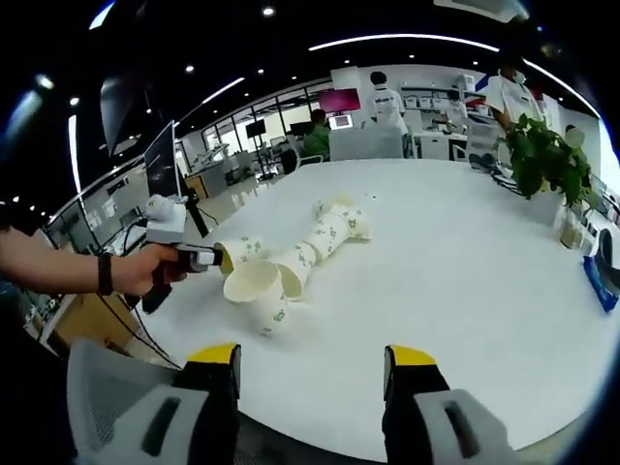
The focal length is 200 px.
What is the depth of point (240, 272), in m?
0.26
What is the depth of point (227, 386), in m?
0.06
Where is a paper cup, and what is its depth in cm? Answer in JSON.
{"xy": [253, 286], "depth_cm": 25.6}
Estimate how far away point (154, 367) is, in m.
0.23
